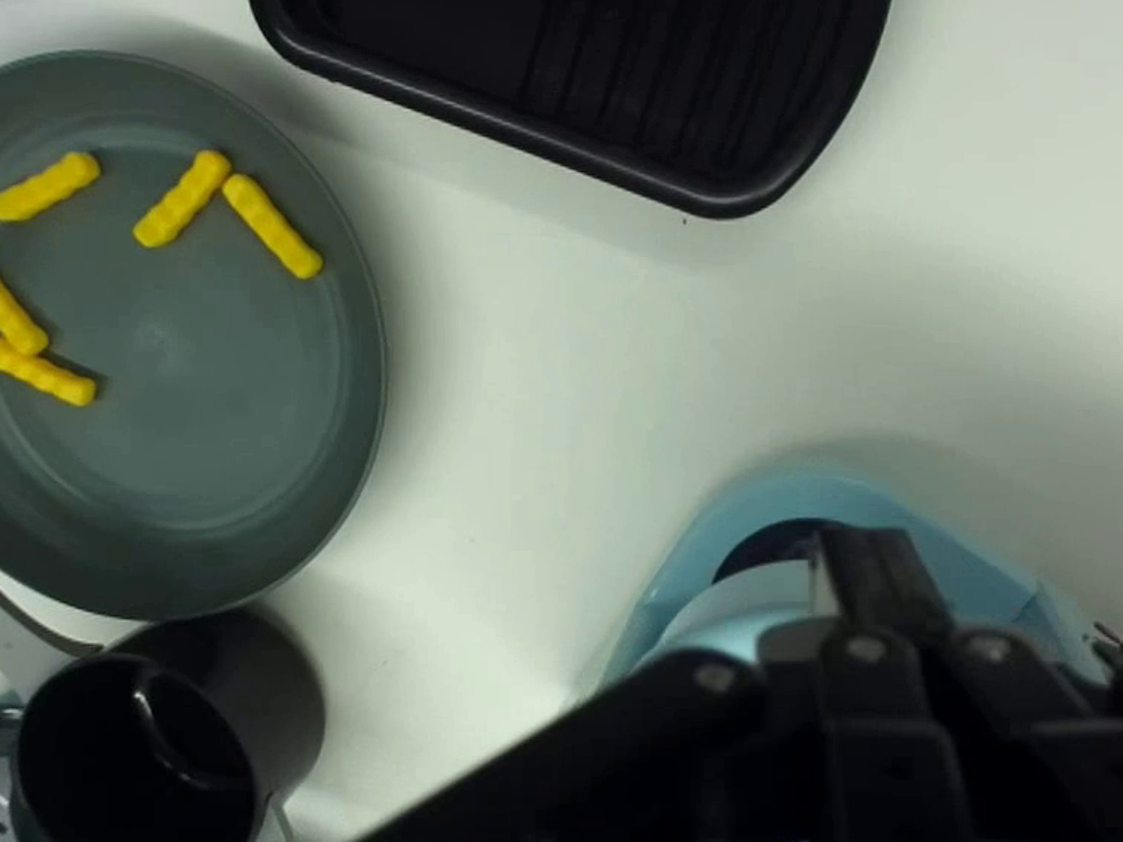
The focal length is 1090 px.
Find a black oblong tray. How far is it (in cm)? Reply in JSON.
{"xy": [649, 48], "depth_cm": 45.0}
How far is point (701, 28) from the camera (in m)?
0.446
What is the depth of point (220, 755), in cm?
54.4
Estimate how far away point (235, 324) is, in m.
0.502
